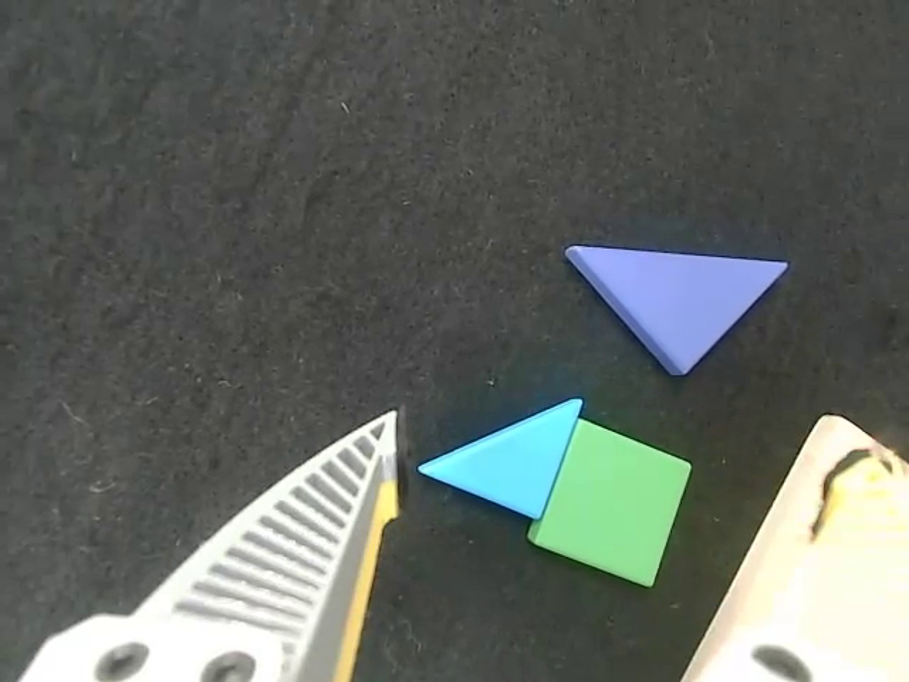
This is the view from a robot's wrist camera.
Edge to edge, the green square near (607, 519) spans 3.3 cm.
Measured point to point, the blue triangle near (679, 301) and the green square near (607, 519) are 6.2 cm apart.
